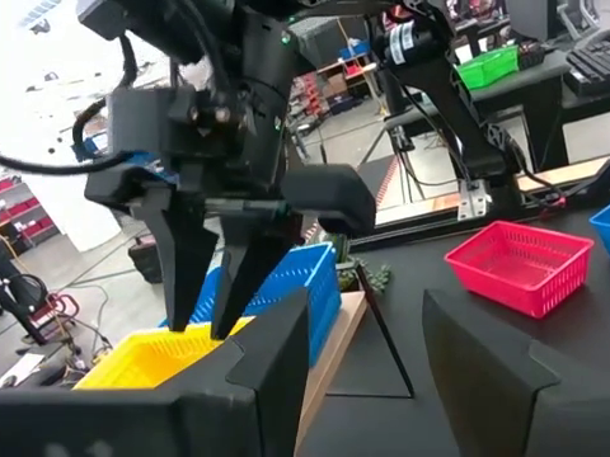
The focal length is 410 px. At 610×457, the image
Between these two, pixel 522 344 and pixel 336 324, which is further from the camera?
pixel 336 324

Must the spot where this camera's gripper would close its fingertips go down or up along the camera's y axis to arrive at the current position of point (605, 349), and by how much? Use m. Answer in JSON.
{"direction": "down", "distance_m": 0.104}

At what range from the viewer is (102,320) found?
3.43 m

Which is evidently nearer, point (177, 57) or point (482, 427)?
point (482, 427)

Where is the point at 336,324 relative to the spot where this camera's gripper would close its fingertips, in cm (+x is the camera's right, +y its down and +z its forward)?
(1.3, 6.9, 27.3)

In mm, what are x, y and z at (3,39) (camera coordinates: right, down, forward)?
(-3118, -1955, 4443)

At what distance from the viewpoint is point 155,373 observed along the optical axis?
0.36m

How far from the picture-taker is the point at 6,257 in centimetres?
299.6

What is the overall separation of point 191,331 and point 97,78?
537.4 centimetres

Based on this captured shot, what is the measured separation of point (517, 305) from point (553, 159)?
0.69 m

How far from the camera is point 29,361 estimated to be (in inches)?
120.23

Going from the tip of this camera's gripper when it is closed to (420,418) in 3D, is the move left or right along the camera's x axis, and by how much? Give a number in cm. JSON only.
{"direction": "right", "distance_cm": 10.6}

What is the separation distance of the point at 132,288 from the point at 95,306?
347mm

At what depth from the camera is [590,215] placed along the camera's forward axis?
602mm

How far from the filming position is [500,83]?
38.74 inches

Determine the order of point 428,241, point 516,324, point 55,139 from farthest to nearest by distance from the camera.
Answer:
point 55,139, point 428,241, point 516,324

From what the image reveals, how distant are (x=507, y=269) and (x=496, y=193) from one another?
0.18 m

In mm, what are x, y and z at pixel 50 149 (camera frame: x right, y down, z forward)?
(-2885, -902, 4831)

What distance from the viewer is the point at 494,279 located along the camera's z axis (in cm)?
49.7

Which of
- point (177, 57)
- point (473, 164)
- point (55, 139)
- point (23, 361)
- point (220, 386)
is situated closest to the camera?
point (220, 386)

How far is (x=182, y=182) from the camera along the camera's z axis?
24.4 cm

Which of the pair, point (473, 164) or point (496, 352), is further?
point (473, 164)

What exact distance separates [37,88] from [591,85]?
5.35 meters

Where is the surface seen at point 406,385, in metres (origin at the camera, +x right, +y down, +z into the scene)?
(0.113, 0.175, 0.450)

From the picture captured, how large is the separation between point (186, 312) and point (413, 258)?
532 millimetres

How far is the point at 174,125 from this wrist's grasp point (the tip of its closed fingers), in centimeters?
13.5

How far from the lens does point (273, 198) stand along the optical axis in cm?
25.5
